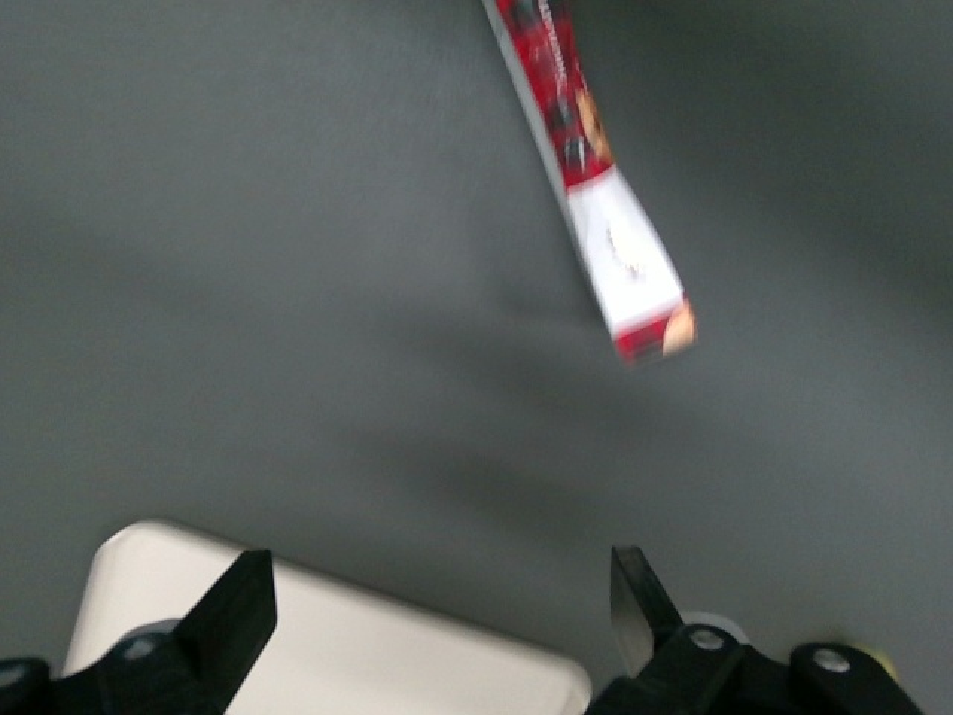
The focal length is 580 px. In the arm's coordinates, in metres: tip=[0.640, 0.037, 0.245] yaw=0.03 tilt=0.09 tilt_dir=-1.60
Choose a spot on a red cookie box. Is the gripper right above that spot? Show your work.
Red cookie box: at (597, 207)
Going straight down, the gripper lands at: (462, 352)
Offset right in the picture ≈ 0.076 m
Offset up in the picture ≈ 0.095 m
Picture right, in the arm's axes = (cos(yaw), sin(yaw)) = (cos(0.03), sin(0.03)) = (1.000, 0.030)
Picture up, in the arm's axes = (-sin(yaw), cos(yaw)) = (-0.030, 1.000)
Move = offset right × picture right + offset up × picture up = 0.076 × (1.000, 0.030) + 0.095 × (-0.030, 1.000) = (0.073, 0.097) m
Goal = tip + move = (0.640, 0.037) + (0.073, 0.097) = (0.713, 0.134) m
Length of the move = √(0.073² + 0.097²) = 0.121 m
Lined up (within 0.02 m)? 0.121 ≥ 0.02, so no
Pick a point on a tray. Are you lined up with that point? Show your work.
Tray: at (300, 641)
Going straight down, the gripper lands at: (462, 352)
Offset right in the picture ≈ -0.126 m
Offset up in the picture ≈ -0.215 m
Picture right, in the arm's axes = (cos(yaw), sin(yaw)) = (cos(0.03), sin(0.03)) = (1.000, 0.030)
Picture up, in the arm's axes = (-sin(yaw), cos(yaw)) = (-0.030, 1.000)
Move = offset right × picture right + offset up × picture up = -0.126 × (1.000, 0.030) + (-0.215) × (-0.030, 1.000) = (-0.120, -0.219) m
Goal = tip + move = (0.640, 0.037) + (-0.120, -0.219) = (0.520, -0.182) m
Length of the move = √((-0.120)² + (-0.219)²) = 0.250 m
Lined up (within 0.02 m)? 0.250 ≥ 0.02, so no
